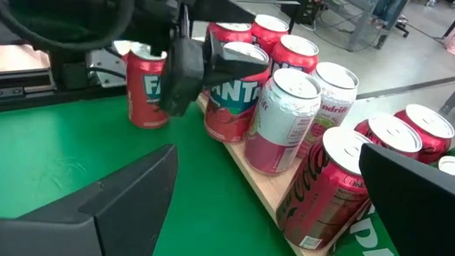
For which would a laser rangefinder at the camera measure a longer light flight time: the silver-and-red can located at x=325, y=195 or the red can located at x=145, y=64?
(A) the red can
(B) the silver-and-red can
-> A
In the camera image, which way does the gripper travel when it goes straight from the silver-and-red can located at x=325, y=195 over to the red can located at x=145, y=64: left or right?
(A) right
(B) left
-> B
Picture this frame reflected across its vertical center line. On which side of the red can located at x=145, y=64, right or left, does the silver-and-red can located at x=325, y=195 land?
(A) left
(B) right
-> A
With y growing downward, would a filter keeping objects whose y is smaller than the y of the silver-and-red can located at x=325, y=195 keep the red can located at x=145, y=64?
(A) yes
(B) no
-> A
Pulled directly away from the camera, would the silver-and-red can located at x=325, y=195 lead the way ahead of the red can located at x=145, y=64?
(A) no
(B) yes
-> A
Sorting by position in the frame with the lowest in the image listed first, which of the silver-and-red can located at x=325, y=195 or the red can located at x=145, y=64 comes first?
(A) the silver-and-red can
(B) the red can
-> A
